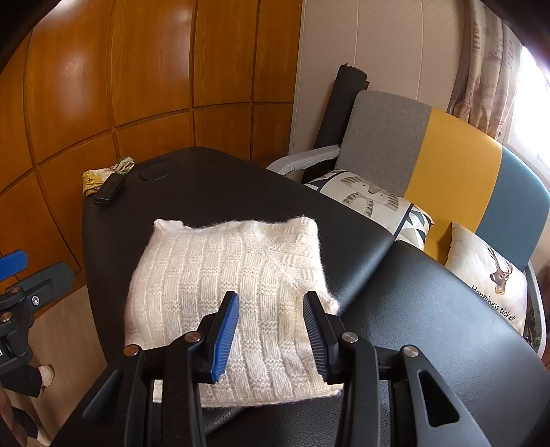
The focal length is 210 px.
Is point (431, 266) or point (318, 379) the nearer one?

Point (318, 379)

Depth estimate for point (201, 77), please. I need it in millimeters.

687 mm

Would point (128, 143) be more than 400 mm from the camera in this shot? Reply YES or NO.

YES

